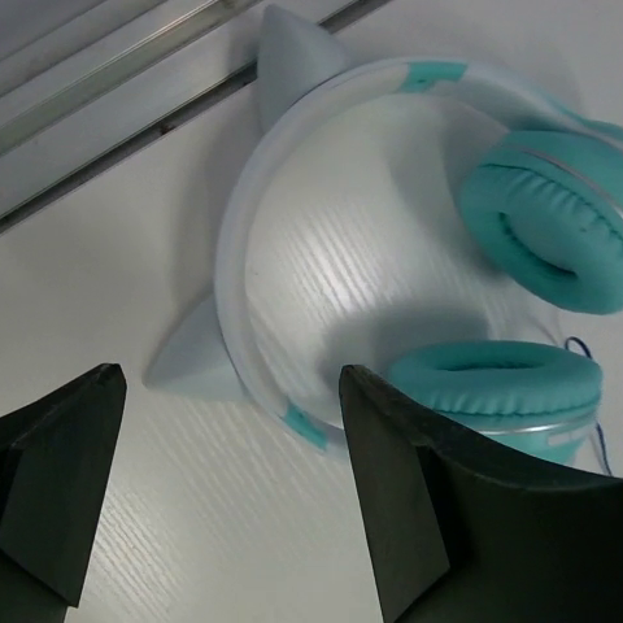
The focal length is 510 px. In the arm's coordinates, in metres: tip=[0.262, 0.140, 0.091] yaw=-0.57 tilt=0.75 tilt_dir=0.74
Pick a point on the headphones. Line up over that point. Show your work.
Headphones: at (561, 201)
Spot straight below the gripper: (192, 324)
Error right in the image ≈ 0.132 m
Error up in the image ≈ 0.051 m
Image right, in the arm's axes = (cos(yaw), sin(yaw)) = (cos(-0.57), sin(-0.57)) = (0.842, -0.540)
Image up, in the arm's axes = (-sin(yaw), cos(yaw)) = (0.540, 0.842)
Move = error right × image right + error up × image up = 0.132 × (0.842, -0.540) + 0.051 × (0.540, 0.842) = (0.139, -0.028) m
Target = tip + move = (0.262, 0.140) + (0.139, -0.028) = (0.401, 0.112) m
Distance to move = √(0.139² + (-0.028)²) = 0.142 m
Lined up before the move (within 0.02 m)? 0.142 ≥ 0.02, so no
